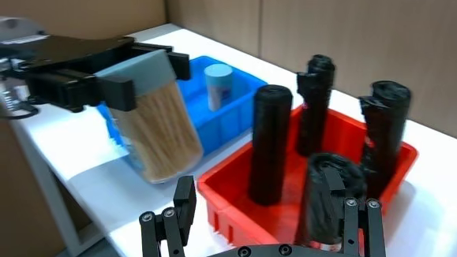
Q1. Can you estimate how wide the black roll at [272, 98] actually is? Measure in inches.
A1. 1.5 in.

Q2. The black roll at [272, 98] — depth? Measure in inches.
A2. 13.1 in.

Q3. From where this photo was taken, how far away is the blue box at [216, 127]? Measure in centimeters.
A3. 47.6 cm.

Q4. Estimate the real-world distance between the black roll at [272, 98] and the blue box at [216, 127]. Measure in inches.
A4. 6.7 in.

